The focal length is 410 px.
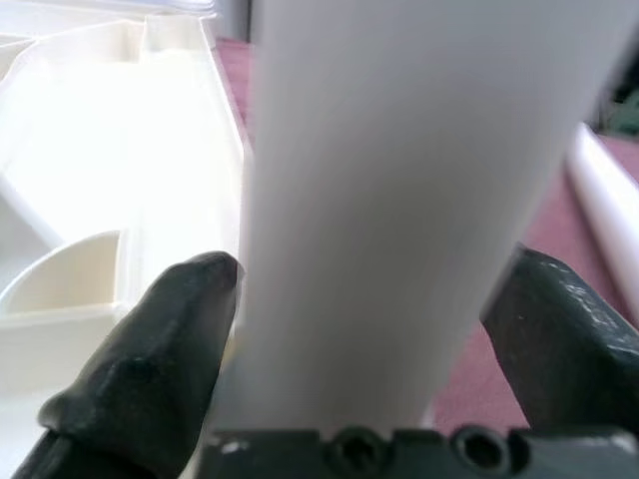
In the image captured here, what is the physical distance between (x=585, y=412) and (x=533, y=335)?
0.57 inches

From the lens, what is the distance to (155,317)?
0.216 feet

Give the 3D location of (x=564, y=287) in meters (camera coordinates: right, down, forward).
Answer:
(0.043, 0.009, 0.071)

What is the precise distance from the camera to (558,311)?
6.8 cm

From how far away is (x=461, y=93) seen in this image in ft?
0.19

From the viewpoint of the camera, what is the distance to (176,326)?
0.213ft

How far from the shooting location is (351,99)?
2.39 inches

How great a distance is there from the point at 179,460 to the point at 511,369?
0.06 meters

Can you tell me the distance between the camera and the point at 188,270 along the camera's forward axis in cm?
7.9

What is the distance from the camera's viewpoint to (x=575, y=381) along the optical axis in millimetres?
64

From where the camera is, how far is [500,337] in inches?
3.26

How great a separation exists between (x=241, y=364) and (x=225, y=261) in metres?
0.02

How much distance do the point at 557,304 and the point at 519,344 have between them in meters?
0.01

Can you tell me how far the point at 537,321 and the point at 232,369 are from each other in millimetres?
60

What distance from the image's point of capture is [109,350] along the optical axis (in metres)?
0.06

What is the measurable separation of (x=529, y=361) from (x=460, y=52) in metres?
0.06

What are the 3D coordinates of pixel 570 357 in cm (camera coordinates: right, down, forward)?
(4.0, 2.0, 6.5)

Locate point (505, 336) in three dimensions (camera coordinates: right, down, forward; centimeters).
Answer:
(3.7, 2.1, 8.1)
